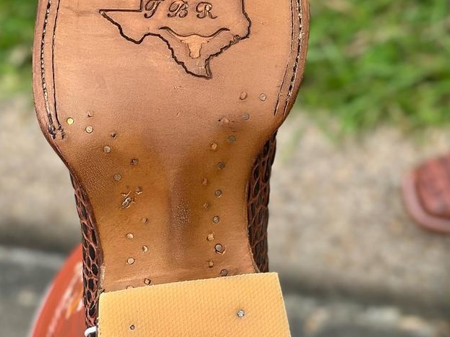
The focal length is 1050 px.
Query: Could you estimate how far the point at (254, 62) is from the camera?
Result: about 44.0 centimeters
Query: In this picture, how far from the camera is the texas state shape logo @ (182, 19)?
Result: about 43.5 centimeters
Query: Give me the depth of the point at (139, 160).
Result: about 44.1 centimeters
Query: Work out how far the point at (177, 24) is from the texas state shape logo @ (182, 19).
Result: about 0.3 centimeters
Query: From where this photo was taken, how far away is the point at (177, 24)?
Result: about 43.5 centimeters
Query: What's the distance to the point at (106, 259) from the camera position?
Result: about 45.5 centimeters
